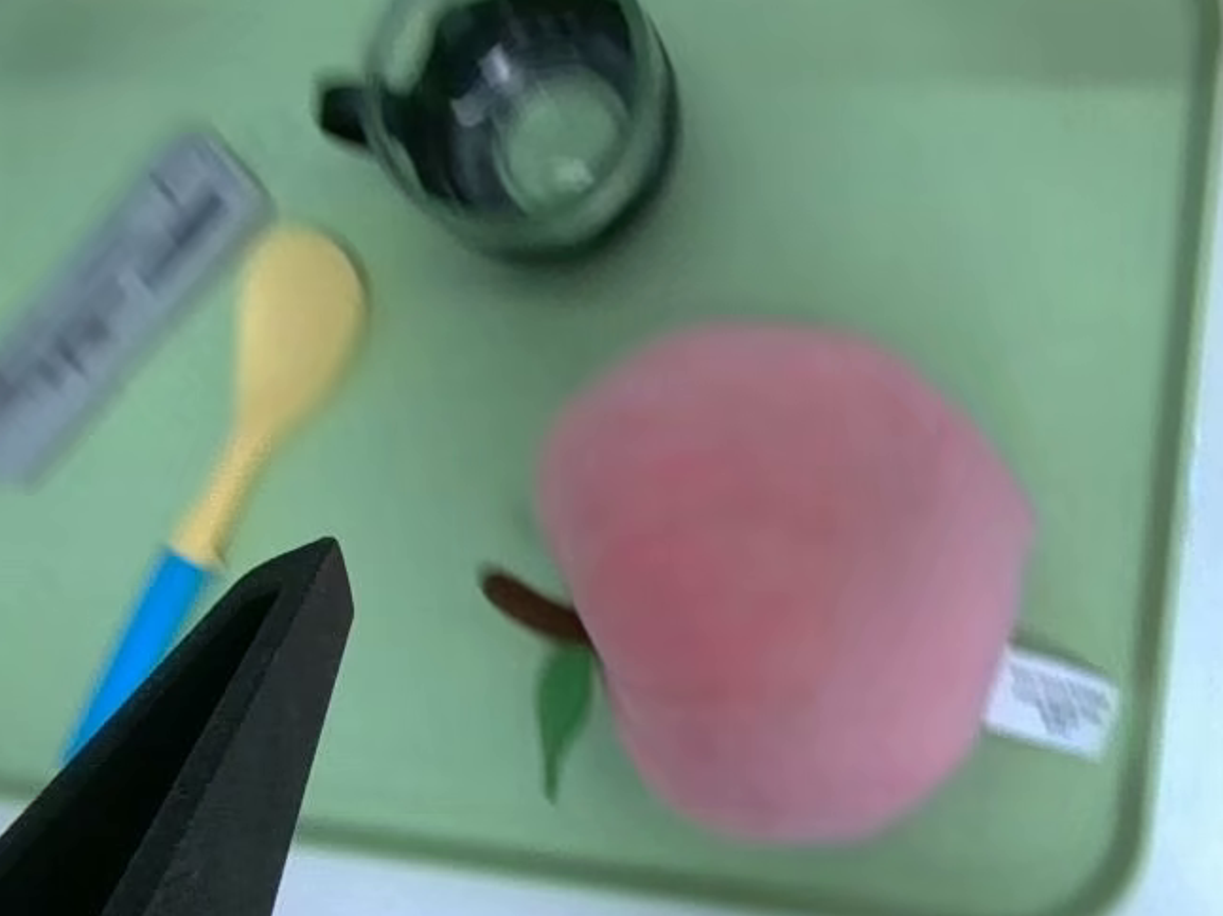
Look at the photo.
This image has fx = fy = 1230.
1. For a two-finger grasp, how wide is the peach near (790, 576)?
approximately 109 millimeters
